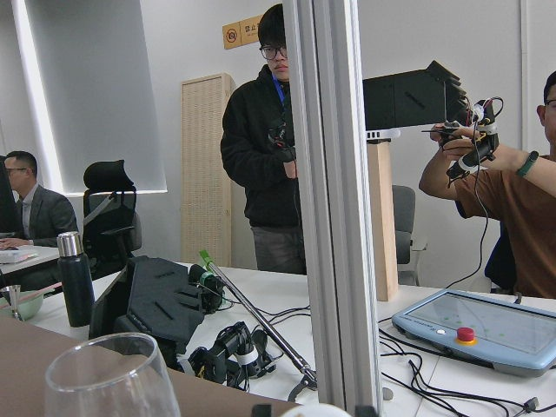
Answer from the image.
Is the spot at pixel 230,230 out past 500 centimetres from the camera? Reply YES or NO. NO.
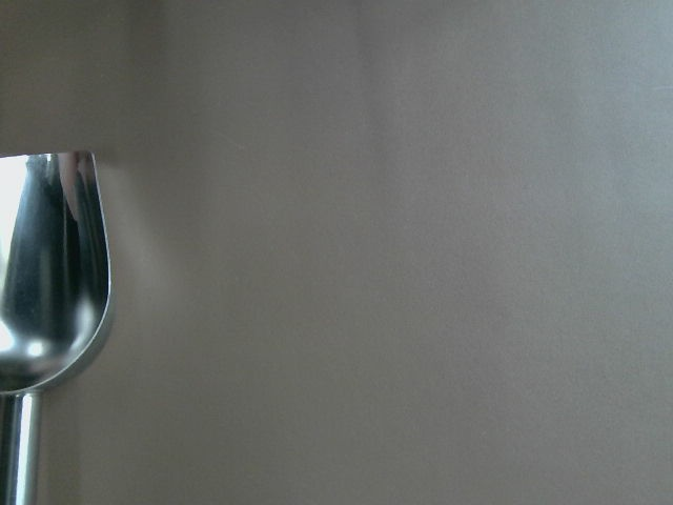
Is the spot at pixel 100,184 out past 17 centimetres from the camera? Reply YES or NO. YES.
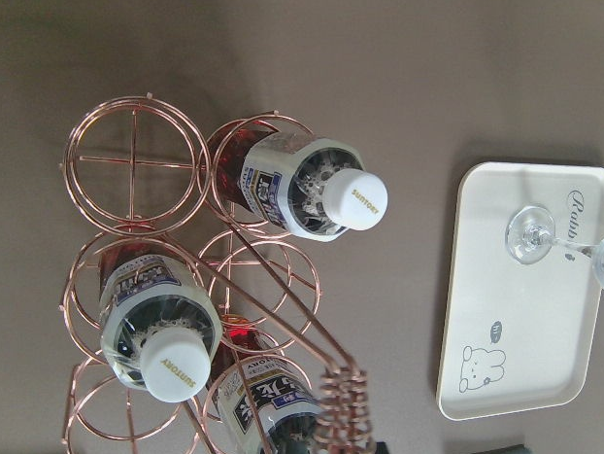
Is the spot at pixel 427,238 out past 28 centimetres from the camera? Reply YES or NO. YES.
